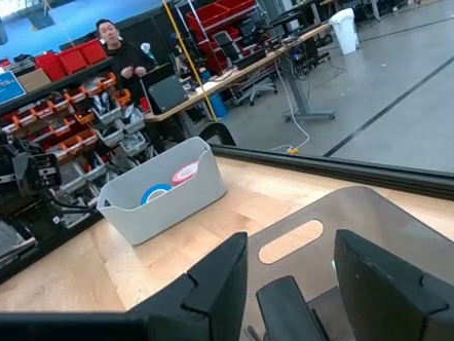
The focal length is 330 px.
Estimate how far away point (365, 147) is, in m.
2.374
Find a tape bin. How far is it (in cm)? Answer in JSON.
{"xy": [139, 221], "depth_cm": 50.2}
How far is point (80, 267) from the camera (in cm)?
54.1
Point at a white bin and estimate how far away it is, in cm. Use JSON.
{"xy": [342, 21], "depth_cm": 489.0}
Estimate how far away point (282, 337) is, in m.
0.197
